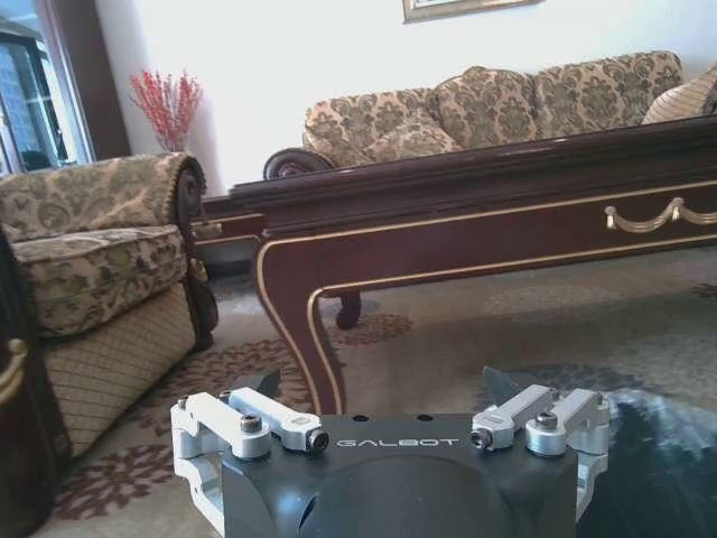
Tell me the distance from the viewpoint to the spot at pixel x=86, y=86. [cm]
From the lens, the spot at pixel x=86, y=86 is about 241cm away.
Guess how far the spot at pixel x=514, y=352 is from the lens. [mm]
The z-distance from the camera to the spot at pixel x=514, y=352 is 1153mm.
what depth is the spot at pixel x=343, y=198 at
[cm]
From where the picture was taken, the spot at pixel x=343, y=198 is about 75cm away.
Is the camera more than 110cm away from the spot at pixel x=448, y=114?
Yes
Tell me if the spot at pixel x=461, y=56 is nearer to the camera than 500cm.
Yes
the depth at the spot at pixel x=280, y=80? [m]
Along the camera's viewing axis, the spot at pixel x=280, y=80 is 2.68m out.
